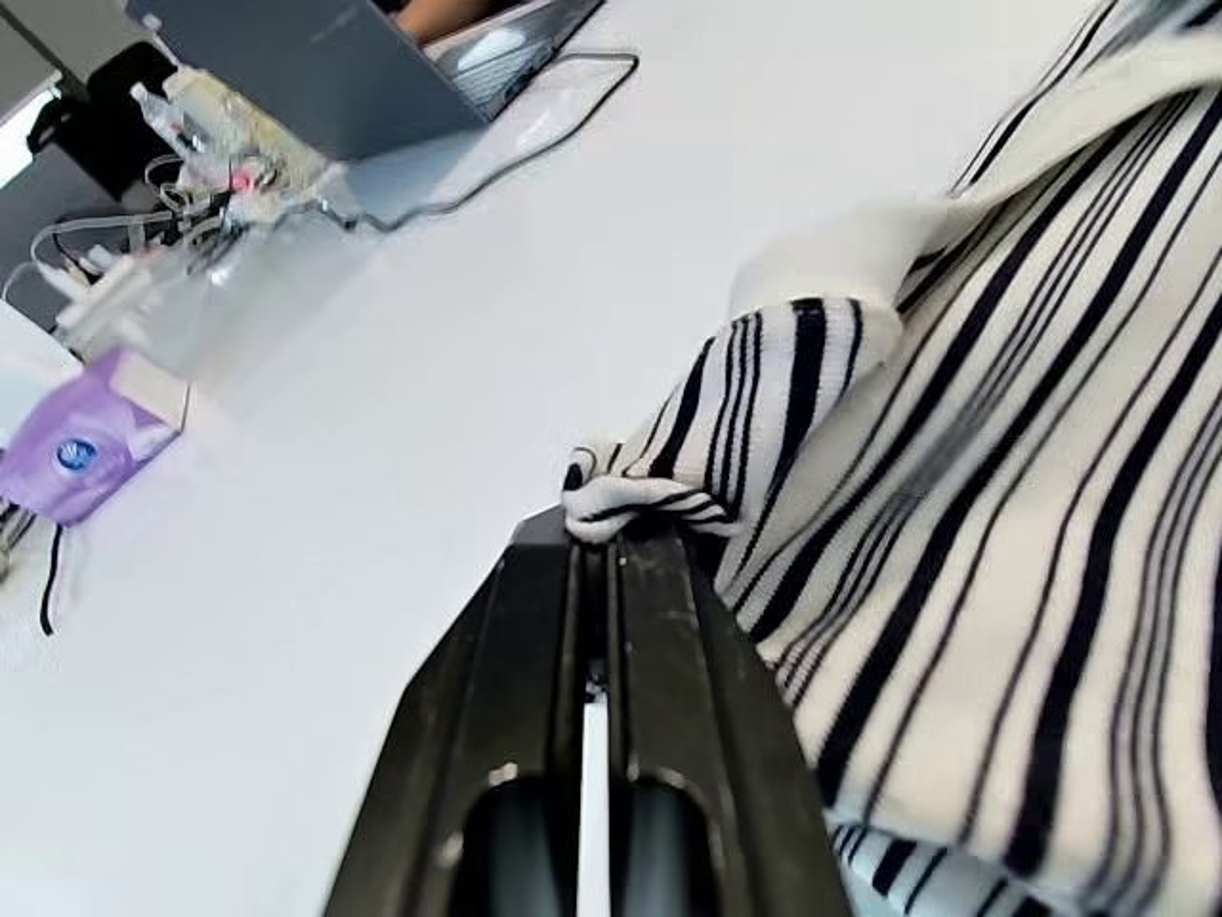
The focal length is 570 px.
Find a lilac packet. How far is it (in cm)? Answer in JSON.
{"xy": [104, 425], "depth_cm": 46.0}
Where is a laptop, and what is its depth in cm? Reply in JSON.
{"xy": [329, 67], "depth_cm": 54.0}
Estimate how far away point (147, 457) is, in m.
0.478
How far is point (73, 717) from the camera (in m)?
0.348
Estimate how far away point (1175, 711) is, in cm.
10.3
